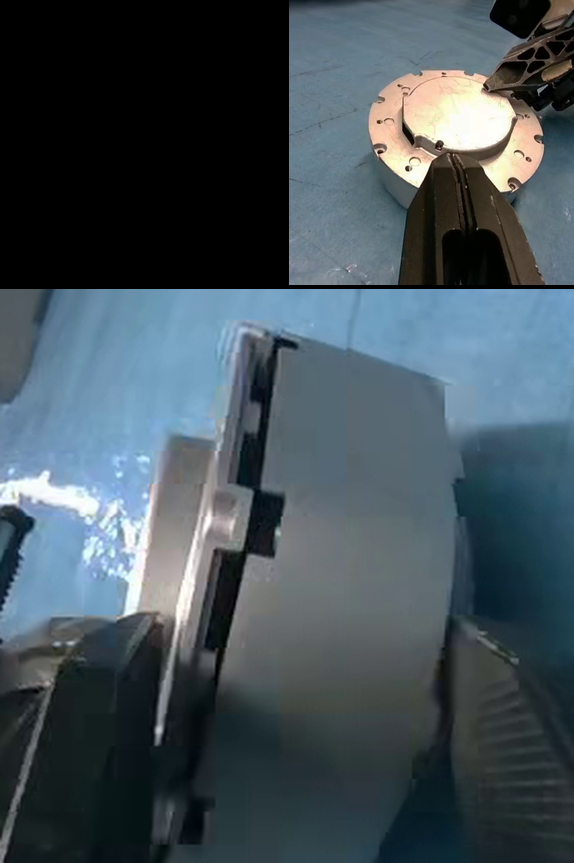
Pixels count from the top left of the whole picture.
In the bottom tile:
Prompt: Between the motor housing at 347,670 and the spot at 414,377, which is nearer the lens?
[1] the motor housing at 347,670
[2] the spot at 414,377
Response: 1

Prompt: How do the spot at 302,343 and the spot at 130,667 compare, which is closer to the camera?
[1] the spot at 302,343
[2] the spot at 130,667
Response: 2

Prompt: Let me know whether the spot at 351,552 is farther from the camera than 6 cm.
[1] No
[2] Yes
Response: 2

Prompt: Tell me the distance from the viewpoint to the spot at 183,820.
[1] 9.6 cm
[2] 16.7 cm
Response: 1

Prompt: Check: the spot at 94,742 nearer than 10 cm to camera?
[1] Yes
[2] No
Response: 1

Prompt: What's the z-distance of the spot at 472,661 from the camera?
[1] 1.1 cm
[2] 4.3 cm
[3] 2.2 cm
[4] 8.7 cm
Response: 4

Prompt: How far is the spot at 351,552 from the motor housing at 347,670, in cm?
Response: 1.3 cm

